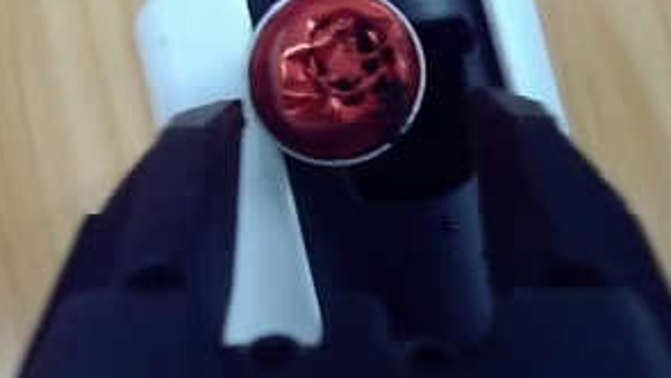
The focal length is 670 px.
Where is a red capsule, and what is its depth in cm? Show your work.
Location: (337, 71)
Edges: (249, 74), (426, 74)
Size in pixels = 426 - 249 = 177 px
Real size ≈ 3.2 cm
Depth = focal length × real size / size in pixels = 670 × 3.2 / 177 = 12.1 cm
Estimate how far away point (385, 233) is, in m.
0.133
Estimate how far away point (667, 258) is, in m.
0.380
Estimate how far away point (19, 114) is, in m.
0.336
